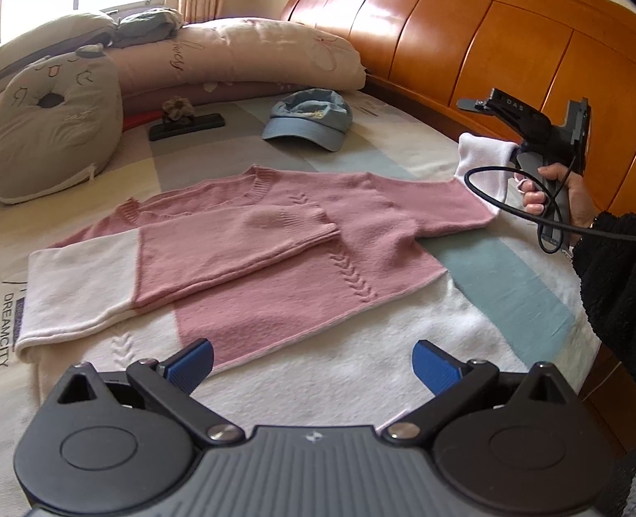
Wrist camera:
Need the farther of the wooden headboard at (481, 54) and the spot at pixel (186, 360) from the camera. The wooden headboard at (481, 54).
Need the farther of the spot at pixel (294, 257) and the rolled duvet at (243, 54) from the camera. The rolled duvet at (243, 54).
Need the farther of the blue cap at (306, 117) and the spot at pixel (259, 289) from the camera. The blue cap at (306, 117).
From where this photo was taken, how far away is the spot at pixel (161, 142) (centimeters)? About 50.2 centimeters.
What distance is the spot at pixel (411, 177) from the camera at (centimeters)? About 51.1 centimeters.
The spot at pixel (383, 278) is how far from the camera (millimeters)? About 313 millimeters.
